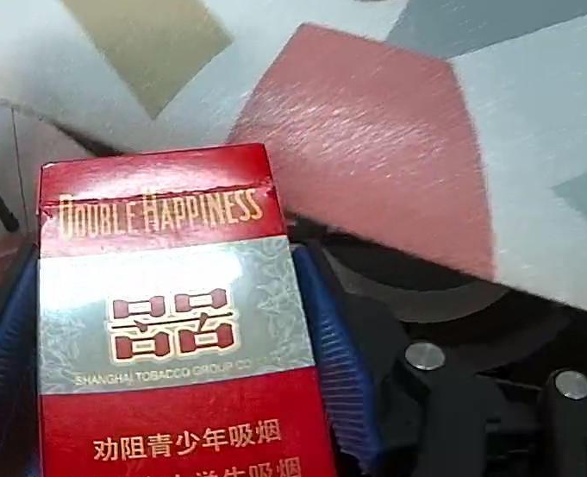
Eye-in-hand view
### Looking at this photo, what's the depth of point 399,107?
0.158 m

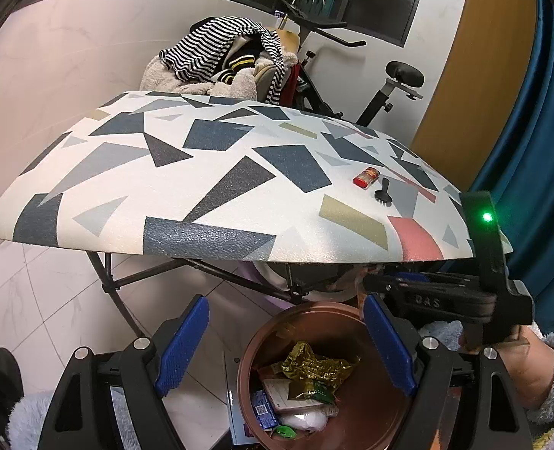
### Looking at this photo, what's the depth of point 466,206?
0.138 m

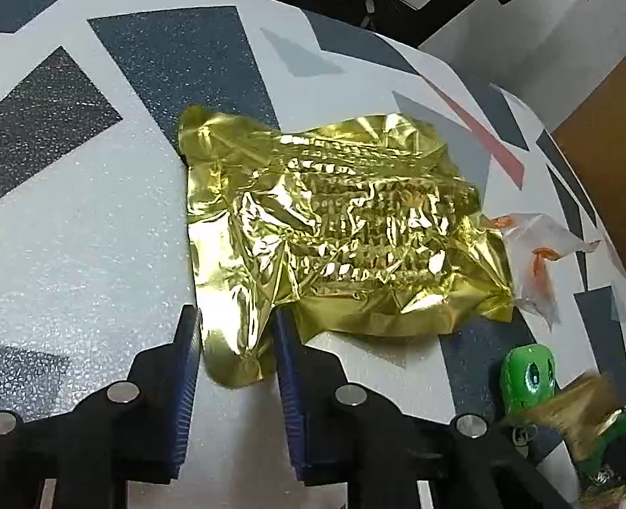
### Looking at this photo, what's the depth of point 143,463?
0.062 m

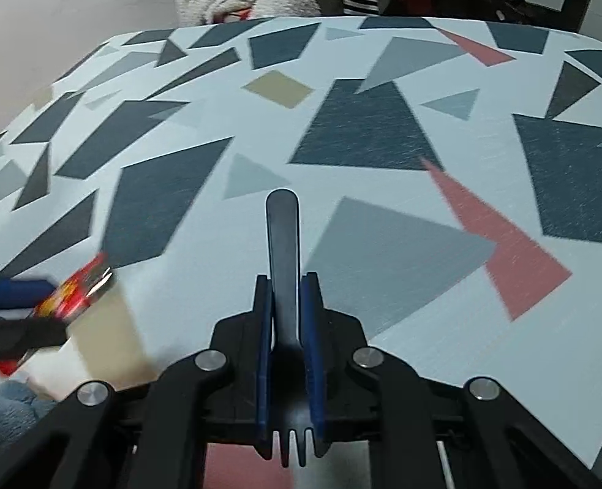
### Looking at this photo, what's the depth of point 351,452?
0.156 m

